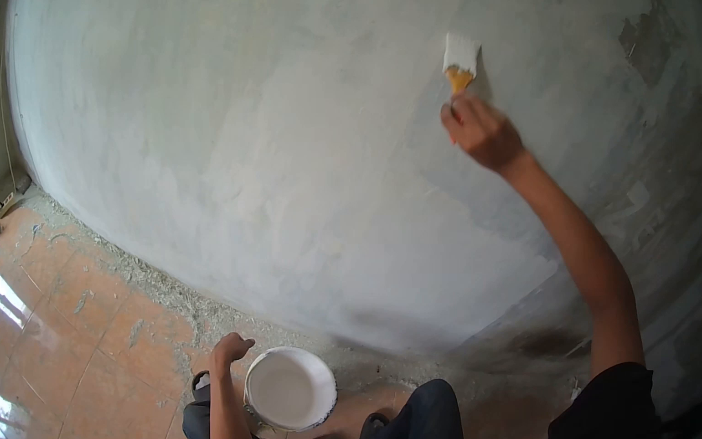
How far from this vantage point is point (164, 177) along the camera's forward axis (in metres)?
0.630

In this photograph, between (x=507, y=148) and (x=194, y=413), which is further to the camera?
(x=194, y=413)

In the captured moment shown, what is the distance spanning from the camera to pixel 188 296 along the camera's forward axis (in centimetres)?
98.5

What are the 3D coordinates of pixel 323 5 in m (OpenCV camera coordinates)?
(-0.043, -0.331, 0.338)

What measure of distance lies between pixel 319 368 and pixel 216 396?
0.511 meters

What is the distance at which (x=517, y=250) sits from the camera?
612mm

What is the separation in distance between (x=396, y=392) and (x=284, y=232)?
2.789 feet

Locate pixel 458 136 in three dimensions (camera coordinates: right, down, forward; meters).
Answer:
(0.131, -0.100, 0.313)

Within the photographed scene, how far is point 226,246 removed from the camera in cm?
77.8

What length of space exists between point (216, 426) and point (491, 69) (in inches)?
29.73

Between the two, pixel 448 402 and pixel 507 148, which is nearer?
pixel 507 148

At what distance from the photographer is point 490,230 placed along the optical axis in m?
0.575

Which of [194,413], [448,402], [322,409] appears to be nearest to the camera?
[194,413]

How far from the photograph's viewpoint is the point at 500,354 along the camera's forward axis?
103.6cm

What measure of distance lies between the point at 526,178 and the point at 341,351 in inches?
40.65

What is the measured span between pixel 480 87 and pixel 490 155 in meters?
0.164

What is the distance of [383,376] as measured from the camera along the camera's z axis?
3.461 ft

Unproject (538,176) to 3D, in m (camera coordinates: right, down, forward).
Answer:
(0.239, -0.052, 0.295)

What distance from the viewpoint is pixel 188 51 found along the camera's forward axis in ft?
1.324

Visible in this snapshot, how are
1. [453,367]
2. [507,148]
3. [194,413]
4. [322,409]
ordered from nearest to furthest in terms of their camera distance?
[507,148], [194,413], [322,409], [453,367]

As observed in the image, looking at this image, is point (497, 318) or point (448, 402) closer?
point (448, 402)

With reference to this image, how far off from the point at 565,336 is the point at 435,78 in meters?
1.321

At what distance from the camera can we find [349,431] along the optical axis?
2.749 feet
